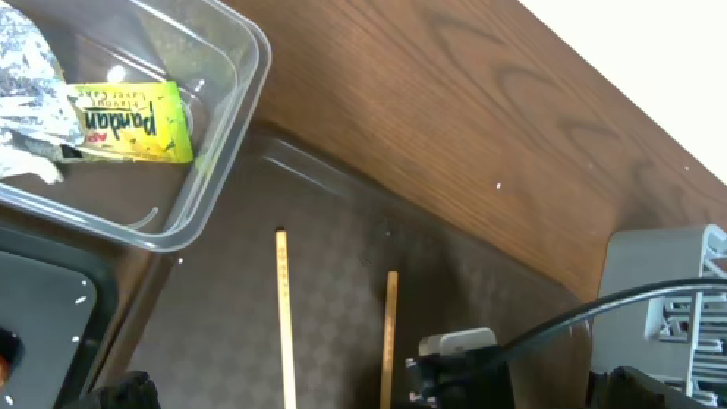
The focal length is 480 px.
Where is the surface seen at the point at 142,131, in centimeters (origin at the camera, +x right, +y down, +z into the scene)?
(-14.0, -4.6, 30.7)

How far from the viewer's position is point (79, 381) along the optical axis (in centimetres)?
26.9

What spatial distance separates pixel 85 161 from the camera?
0.288 meters

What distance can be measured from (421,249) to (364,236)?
57 millimetres

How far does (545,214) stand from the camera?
49.1 centimetres

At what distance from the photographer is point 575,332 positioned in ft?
1.564

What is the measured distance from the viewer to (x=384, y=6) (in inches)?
17.07

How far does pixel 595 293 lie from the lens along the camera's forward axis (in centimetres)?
51.0

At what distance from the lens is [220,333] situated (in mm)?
312

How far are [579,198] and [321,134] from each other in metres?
0.312

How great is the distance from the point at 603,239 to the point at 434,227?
9.53 inches

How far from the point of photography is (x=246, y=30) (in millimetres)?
260

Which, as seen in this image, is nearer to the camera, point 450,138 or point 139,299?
point 139,299

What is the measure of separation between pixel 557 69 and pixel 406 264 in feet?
1.025

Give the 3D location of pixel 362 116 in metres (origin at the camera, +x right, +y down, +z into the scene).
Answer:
(0.000, -0.073, 0.401)

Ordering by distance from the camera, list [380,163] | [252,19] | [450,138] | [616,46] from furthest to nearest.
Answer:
[616,46], [450,138], [380,163], [252,19]

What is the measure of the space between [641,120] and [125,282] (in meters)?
0.620

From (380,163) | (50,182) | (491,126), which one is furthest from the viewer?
(491,126)

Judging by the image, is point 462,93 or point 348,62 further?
point 462,93

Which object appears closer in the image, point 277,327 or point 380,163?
point 277,327

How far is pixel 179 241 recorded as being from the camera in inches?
8.72

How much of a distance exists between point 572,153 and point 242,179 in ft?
1.228

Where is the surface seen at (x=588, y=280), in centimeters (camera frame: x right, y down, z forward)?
(24.6, 8.3, 50.8)
